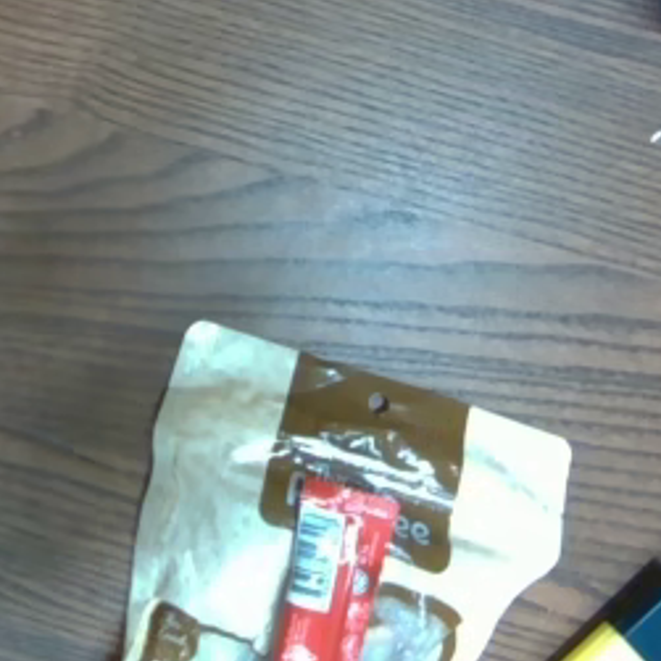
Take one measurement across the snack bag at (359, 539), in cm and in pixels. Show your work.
True size ≈ 15.3 cm
Edge pixels: (142, 503), (547, 571)
Apparent size = sqrt((547 - 142)^2 + (571 - 503)^2) = 411 px
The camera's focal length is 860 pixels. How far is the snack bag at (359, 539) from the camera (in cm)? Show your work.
Depth = focal length * true size / apparent size = 860 * 15.3 / 411 = 32.0 cm
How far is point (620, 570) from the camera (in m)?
0.330
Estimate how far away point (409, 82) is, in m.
0.336
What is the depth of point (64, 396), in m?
0.328
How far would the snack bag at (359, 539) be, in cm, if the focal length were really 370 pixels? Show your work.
Depth = focal length * true size / apparent size = 370 * 15.3 / 411 = 13.8 cm
